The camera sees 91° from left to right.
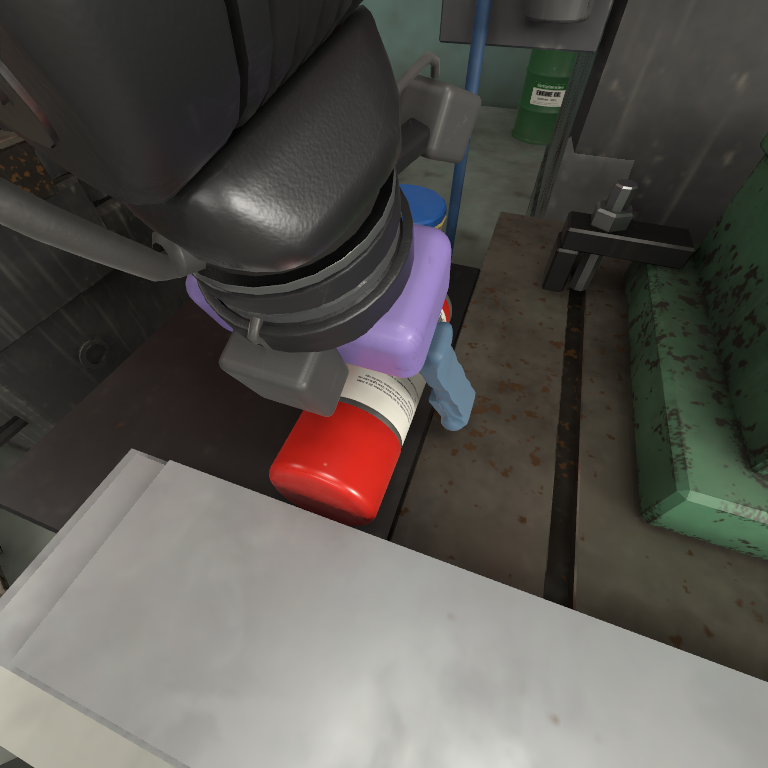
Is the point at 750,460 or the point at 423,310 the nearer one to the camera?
the point at 423,310

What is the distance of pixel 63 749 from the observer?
0.236 m

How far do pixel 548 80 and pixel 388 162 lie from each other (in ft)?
11.129

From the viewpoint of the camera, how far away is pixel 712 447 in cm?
21.4

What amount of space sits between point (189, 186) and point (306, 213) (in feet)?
0.067

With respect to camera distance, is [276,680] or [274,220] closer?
[274,220]

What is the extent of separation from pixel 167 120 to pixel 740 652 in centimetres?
30.2

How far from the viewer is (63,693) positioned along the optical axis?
0.498ft

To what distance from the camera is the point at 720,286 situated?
0.276 metres

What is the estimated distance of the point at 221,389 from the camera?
0.298 m

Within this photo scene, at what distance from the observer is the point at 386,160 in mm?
83

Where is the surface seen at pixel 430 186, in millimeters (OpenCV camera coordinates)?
(300, -1272, 2427)

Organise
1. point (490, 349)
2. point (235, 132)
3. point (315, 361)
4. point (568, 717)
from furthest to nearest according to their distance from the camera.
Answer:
point (490, 349)
point (568, 717)
point (315, 361)
point (235, 132)

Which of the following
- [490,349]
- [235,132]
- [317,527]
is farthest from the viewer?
[490,349]

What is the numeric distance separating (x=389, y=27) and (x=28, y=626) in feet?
14.625

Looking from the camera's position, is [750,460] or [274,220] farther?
[750,460]

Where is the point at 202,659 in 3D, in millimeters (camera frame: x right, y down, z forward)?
(-76, 116, 159)

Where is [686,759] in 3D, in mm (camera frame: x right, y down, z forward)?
(112, 139, 140)

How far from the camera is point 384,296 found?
10.7 cm

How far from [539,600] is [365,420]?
11.8cm

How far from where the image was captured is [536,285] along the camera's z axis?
1.248 feet

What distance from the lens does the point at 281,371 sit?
0.114 meters

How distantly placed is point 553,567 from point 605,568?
2.7cm
